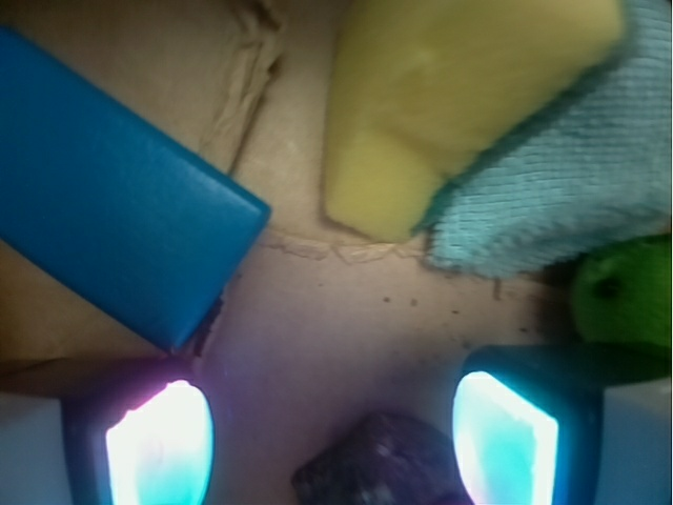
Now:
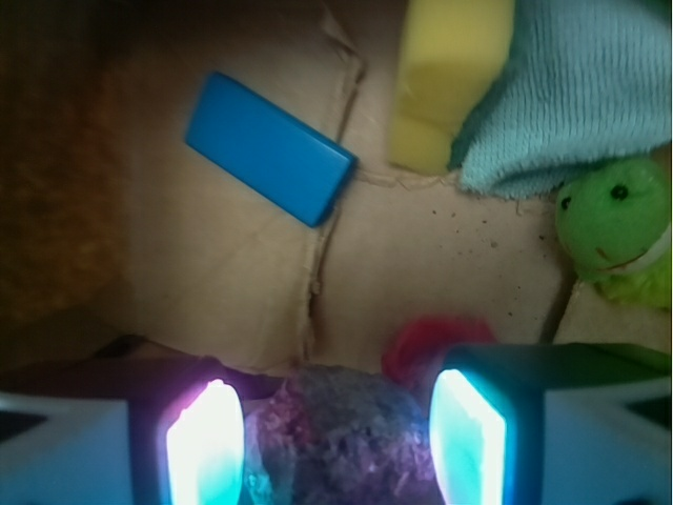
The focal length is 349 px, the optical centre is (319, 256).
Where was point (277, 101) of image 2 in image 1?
[113, 91]
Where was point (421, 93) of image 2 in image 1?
[446, 71]
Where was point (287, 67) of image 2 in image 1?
[140, 35]
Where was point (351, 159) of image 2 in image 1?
[262, 209]
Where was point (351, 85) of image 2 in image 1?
[261, 79]
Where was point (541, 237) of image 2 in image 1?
[522, 329]
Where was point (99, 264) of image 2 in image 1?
out of view
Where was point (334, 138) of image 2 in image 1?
[227, 169]
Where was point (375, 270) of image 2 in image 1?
[295, 402]
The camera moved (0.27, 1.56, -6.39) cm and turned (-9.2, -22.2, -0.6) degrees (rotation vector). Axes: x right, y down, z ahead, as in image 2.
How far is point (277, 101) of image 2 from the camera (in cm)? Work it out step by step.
In image 1: (113, 91)
Lens distortion: too large to triangulate
Estimated depth: about 13.8 cm
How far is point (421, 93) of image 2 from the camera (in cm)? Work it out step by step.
In image 1: (446, 71)
Lens distortion: small
Corrected for the turn = (446, 71) rotated by (9.2, 22.2, 0.6) degrees = (673, -78)
Shift in x = 673 - 421 = 252 px
Pixels from centre = 673 - 319 = 354 px
Depth = (focal length * move right - pixels from centre * move ahead) / shift = (349 * 0.27 - 354 * (-6.39)) / 252 = (94.23 - (-2262.06)) / 252 = 2356.29 / 252 = 9.4 cm
